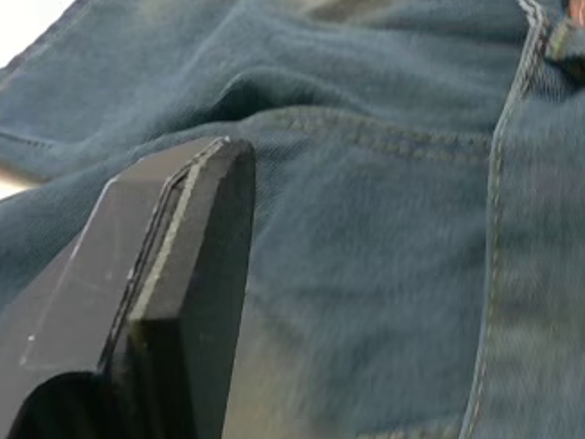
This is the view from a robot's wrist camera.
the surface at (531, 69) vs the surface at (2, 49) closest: surface at (531, 69)
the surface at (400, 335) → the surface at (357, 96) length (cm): 9.3
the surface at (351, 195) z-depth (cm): 20.5
